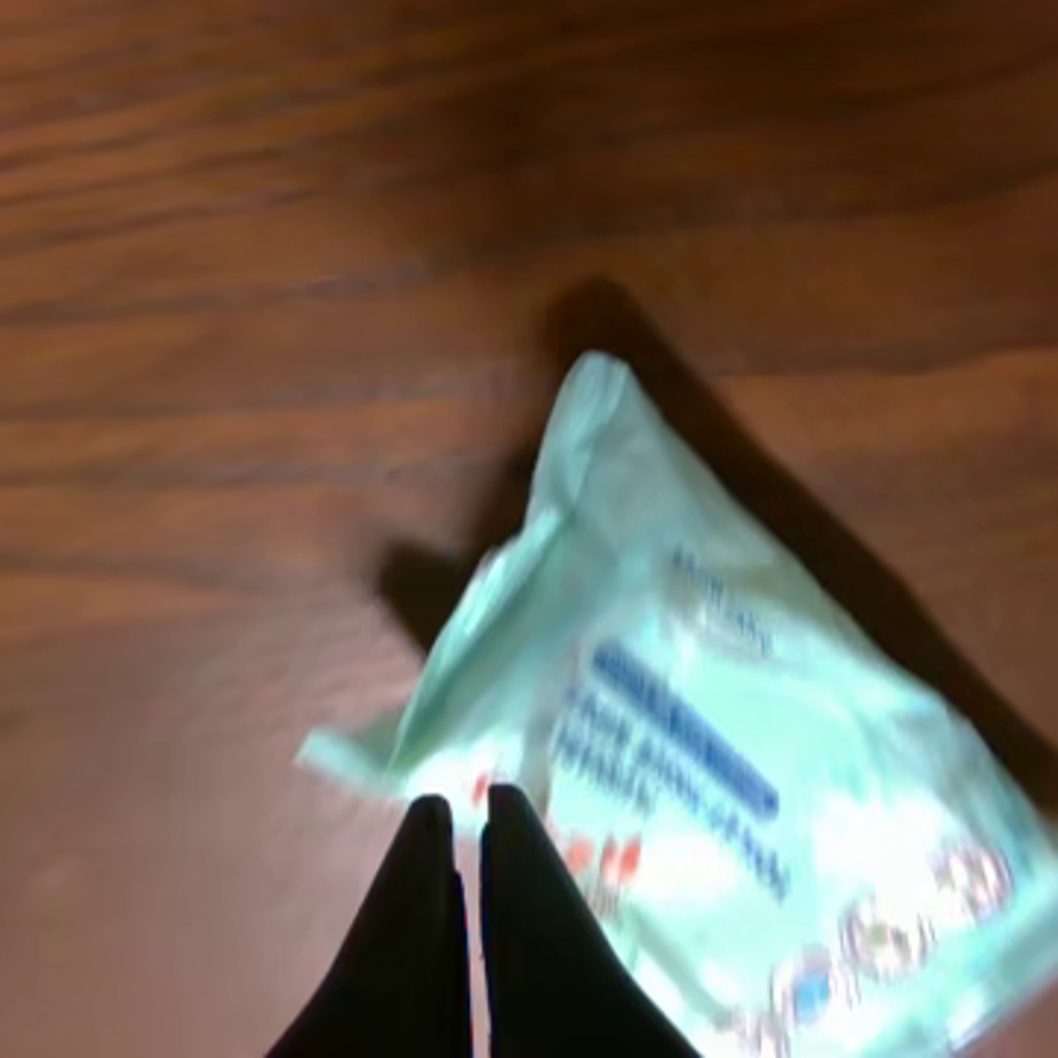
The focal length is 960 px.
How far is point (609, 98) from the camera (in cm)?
15.2
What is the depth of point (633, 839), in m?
0.150
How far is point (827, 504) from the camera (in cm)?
16.2
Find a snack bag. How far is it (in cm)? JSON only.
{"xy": [841, 894], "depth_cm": 15.4}
